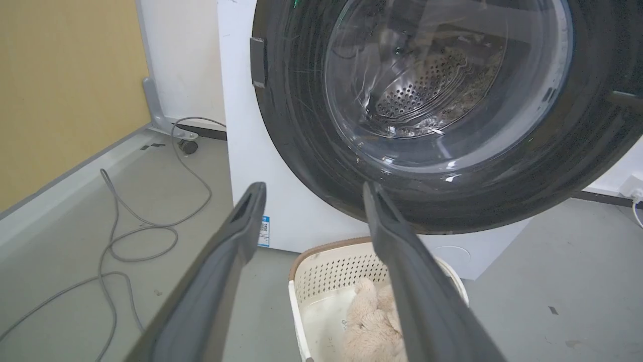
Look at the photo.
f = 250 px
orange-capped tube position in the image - not found
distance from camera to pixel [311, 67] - 356mm
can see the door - yes
